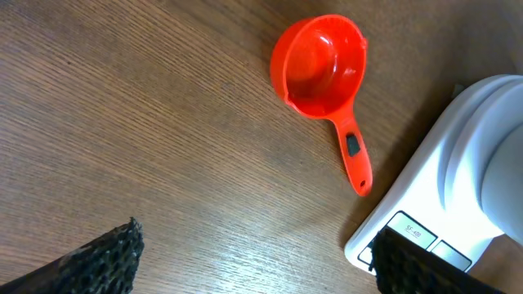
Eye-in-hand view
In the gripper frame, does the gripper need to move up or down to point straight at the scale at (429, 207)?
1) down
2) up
1
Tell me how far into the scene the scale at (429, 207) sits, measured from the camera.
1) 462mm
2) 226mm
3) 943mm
2
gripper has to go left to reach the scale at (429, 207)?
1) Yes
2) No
2
